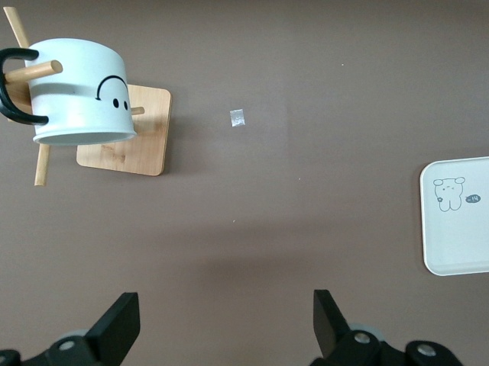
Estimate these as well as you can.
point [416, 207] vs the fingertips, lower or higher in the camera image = higher
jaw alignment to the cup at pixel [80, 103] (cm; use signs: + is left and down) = +14.1, -12.8
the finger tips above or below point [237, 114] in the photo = below
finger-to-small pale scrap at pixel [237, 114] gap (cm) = 42.9
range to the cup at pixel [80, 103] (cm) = 26.6
